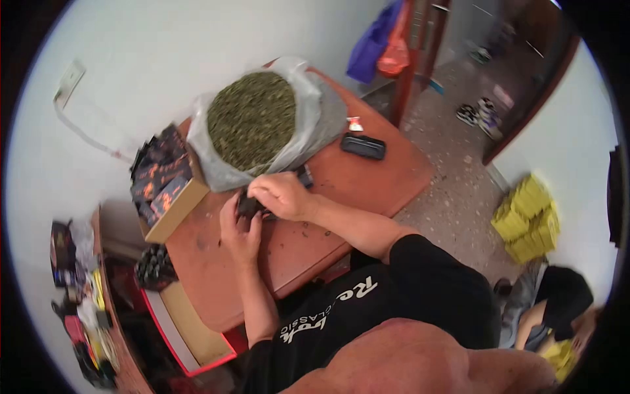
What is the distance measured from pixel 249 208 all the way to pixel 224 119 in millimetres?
220

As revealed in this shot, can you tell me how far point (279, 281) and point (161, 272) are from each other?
1.722 feet

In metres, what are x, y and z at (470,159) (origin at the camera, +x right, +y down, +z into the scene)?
(1.242, -0.288, 1.256)

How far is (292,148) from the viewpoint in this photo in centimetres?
42.1

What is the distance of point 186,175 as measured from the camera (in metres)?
0.54

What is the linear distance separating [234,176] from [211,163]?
7.2cm

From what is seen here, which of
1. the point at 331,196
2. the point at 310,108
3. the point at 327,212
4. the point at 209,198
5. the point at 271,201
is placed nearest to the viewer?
the point at 271,201

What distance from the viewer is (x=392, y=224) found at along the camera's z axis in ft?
1.29

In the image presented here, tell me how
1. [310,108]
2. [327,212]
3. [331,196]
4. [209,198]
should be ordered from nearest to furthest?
[327,212] → [310,108] → [331,196] → [209,198]

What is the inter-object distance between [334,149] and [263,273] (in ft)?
1.14

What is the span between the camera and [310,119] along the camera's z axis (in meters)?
0.42

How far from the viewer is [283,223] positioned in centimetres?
46.4

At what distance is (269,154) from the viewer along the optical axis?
18.12 inches

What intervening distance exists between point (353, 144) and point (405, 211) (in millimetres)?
865

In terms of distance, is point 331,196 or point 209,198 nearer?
point 331,196

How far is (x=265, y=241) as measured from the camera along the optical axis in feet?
1.51

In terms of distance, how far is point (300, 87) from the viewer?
0.40 metres

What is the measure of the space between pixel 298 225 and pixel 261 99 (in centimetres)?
31.2

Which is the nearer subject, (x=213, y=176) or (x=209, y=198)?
(x=213, y=176)

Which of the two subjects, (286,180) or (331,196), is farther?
(331,196)

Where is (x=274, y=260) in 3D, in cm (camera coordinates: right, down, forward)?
(-9.7, 15.2, 44.7)

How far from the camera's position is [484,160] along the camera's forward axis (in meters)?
1.24

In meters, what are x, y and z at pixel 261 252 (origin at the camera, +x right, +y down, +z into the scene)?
(-0.129, 0.134, 0.456)
